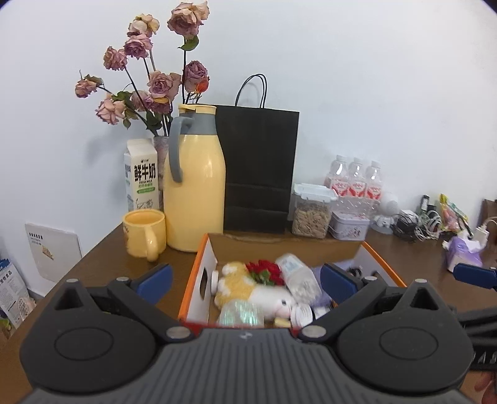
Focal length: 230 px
(1) Between the yellow jug and the yellow mug, which one is actually smaller?
Solution: yellow mug
(2) Centring the milk carton at column 140, row 157 horizontally in the frame: does it need to travel right or left?
Solution: right
(3) Left or right: in which direction does the yellow mug need to move to be horizontally centred, with the camera kept still?
Solution: right
(4) To get to the milk carton at column 140, row 157, does the yellow mug need to travel up or down in the frame?
Solution: up
(5) Where the yellow jug at column 194, row 164 currently is, that's where the yellow mug at column 143, row 226 should go; what's the move in the camera's left/right, up/down and forward/back directions? Measure in inches. No need to be exact.
Solution: right by 4, up by 5, forward by 1
